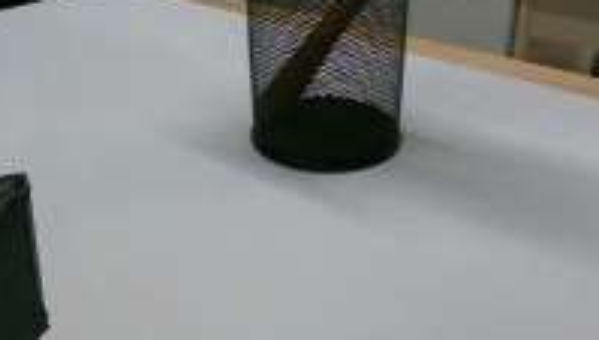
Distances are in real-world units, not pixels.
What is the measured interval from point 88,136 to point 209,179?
0.297 ft

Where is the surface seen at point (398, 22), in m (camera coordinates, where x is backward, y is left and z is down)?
(-0.314, -0.048, -0.071)

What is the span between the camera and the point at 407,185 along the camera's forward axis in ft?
1.051

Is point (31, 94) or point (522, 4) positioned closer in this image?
point (31, 94)

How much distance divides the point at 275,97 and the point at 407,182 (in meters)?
0.077

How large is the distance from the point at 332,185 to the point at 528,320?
0.385 ft

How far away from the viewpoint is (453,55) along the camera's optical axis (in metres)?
0.548

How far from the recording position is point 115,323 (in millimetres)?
233

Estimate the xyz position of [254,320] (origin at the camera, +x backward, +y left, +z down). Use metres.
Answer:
(-0.236, 0.016, 0.054)

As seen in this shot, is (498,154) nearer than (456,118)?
Yes

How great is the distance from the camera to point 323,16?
29.3 centimetres

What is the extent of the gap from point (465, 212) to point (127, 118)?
0.208 metres

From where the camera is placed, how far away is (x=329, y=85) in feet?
1.013

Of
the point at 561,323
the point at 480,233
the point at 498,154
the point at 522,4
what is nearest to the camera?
the point at 561,323

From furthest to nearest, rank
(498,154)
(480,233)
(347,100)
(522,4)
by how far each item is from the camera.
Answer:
(522,4) > (498,154) > (347,100) > (480,233)

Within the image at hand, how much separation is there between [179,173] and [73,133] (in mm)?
83

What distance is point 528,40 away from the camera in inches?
58.68

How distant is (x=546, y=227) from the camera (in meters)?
0.286

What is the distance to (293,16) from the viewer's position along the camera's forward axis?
0.974 ft

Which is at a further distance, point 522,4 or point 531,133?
point 522,4

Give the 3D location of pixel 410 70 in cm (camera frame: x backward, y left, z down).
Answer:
(-46.1, -7.8, -7.0)

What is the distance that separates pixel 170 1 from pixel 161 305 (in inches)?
17.98

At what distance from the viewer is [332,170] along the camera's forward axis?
0.329 meters
